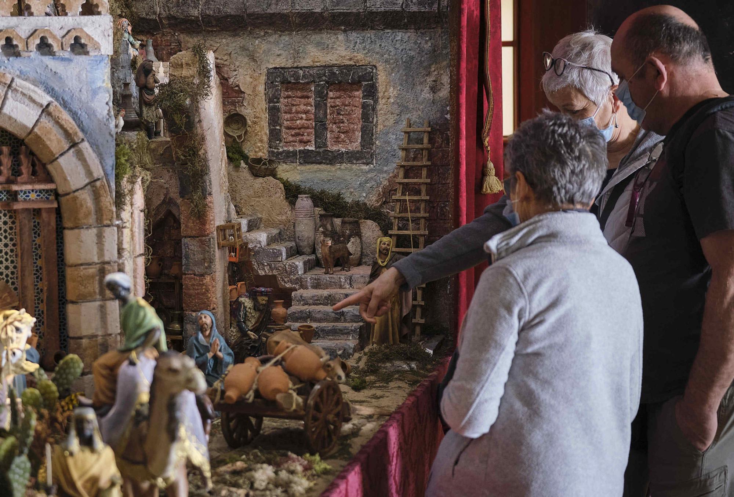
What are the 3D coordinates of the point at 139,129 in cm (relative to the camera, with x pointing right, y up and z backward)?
(-212, 111, -634)

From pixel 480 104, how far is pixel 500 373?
2401 millimetres

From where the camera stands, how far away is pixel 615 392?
5.55ft

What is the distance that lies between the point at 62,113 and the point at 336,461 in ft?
8.50

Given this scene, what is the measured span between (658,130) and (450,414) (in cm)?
114

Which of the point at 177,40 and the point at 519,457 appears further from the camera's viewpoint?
the point at 177,40

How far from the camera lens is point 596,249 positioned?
163 cm

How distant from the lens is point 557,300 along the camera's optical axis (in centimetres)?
157

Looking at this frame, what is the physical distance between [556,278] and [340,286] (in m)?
4.65

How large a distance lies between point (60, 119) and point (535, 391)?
127 inches

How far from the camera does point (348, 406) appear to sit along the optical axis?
2648mm

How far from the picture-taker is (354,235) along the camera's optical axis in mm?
6523

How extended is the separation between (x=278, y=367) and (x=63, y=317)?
224 cm

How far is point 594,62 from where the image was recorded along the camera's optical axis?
257cm

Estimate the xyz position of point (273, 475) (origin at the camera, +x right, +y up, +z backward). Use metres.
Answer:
(-0.31, -0.77, -2.29)

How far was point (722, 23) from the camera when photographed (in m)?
3.80

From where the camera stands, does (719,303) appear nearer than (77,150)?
Yes

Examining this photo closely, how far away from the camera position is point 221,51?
6.80 metres

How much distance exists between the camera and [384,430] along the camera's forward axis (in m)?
2.66

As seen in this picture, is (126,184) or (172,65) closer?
(126,184)

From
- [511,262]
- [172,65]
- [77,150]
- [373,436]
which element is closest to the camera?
[511,262]

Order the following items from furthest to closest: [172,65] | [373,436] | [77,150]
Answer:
[172,65] > [77,150] > [373,436]

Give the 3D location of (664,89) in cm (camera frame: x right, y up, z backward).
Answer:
(89, 47, -202)
